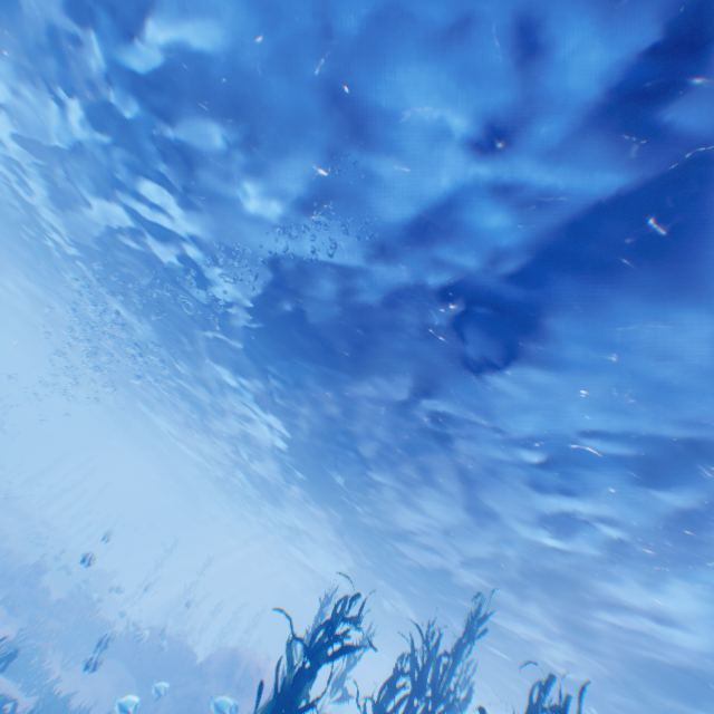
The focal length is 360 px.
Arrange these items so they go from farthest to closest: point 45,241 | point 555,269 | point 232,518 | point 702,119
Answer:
point 232,518
point 45,241
point 555,269
point 702,119

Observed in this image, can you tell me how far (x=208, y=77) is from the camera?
7.91 meters

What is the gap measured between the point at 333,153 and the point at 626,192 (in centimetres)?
525

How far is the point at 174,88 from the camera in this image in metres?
8.60

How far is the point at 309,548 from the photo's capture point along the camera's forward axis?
3048 centimetres

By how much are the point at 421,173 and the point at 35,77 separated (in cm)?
1353

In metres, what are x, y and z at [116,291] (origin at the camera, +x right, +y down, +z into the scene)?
(-12.66, -3.44, 18.80)

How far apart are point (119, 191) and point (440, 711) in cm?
1718

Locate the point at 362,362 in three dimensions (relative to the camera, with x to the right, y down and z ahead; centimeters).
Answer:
(16, 16, 1105)

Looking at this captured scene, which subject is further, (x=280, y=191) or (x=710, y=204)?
(x=280, y=191)

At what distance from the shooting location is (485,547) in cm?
1383

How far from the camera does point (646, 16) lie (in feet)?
13.7

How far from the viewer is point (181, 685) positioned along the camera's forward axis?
17.1 metres

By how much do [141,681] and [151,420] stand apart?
67.9 ft

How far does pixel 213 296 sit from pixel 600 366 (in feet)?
40.7

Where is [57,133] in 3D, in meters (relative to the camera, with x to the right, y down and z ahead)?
(-10.60, -7.92, 12.63)

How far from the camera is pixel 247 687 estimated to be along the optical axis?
1739cm

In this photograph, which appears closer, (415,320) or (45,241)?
(415,320)

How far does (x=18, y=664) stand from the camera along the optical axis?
1415cm

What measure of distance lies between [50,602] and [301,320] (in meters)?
22.7

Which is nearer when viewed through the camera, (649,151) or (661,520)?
(649,151)

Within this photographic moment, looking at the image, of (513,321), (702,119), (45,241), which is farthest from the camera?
(45,241)

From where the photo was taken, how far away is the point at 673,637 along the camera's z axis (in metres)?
10.9
